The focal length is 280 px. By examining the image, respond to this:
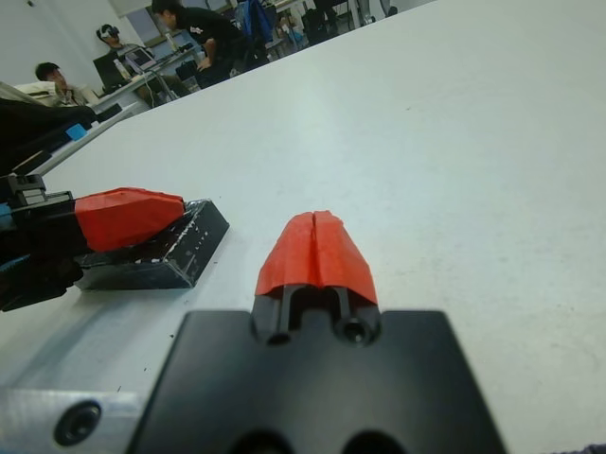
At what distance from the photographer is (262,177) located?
0.235 metres

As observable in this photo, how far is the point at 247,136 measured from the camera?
1.060 feet

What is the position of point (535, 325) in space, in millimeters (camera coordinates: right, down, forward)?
(69, 25, 86)

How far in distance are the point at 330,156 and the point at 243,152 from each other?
116 mm

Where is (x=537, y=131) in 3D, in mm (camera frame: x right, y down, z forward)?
(123, -62, 152)

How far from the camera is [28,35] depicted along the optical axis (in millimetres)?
2110

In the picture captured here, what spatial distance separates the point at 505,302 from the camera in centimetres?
9.5

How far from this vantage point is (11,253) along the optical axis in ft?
0.469

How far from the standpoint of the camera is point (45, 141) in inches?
35.01

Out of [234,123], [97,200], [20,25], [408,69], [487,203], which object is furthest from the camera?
[20,25]

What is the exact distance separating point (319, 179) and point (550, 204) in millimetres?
130

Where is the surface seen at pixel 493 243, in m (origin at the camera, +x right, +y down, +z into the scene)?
(0.072, -0.001, 0.112)

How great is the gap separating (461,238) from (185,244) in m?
0.145

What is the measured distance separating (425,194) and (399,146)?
0.061 m

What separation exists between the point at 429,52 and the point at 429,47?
1.6 centimetres

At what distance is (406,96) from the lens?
0.807 ft

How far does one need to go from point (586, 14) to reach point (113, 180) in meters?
0.562

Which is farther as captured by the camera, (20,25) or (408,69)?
(20,25)

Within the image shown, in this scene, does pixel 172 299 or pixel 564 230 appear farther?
pixel 172 299

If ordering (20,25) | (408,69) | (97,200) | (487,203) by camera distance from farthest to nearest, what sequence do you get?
(20,25) > (408,69) > (97,200) > (487,203)

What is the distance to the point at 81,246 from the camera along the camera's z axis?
154 millimetres

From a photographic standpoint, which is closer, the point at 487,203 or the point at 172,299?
the point at 487,203

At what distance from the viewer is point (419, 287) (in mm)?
110
